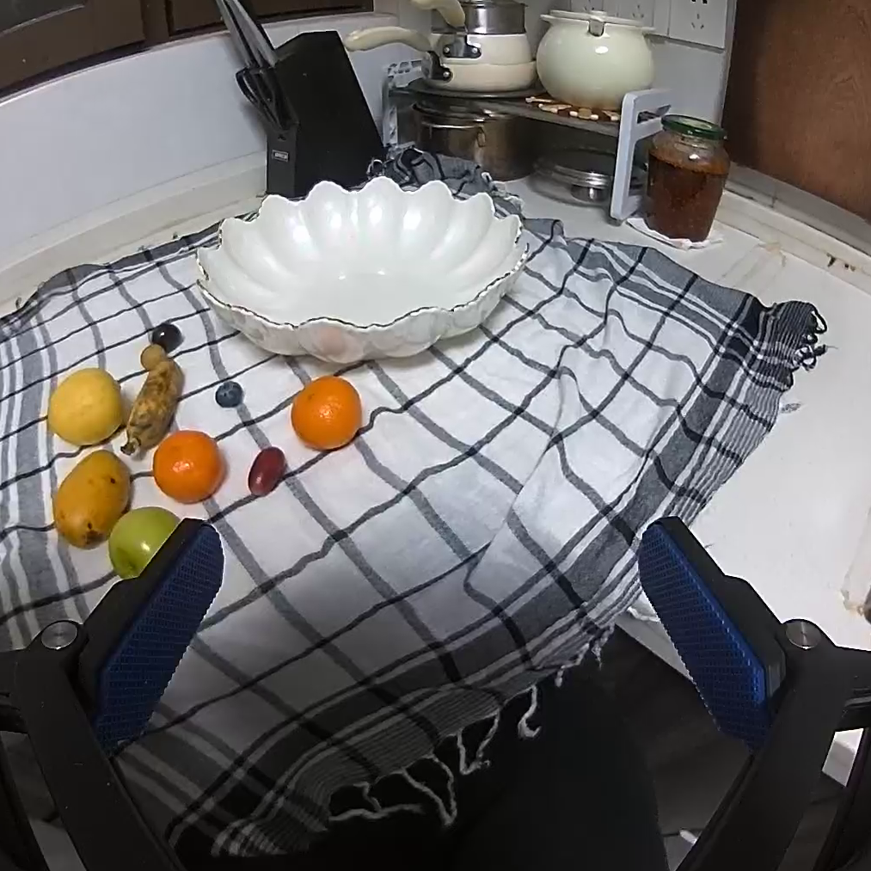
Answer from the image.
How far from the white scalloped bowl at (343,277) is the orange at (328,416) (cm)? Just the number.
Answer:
22.3
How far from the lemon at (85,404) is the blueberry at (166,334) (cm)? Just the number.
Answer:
11.9
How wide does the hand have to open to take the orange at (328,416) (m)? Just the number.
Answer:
0.046
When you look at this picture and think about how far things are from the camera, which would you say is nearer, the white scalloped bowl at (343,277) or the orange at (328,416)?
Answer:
orange
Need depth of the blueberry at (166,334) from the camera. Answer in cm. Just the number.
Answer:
42.0
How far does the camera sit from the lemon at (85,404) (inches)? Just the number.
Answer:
12.4
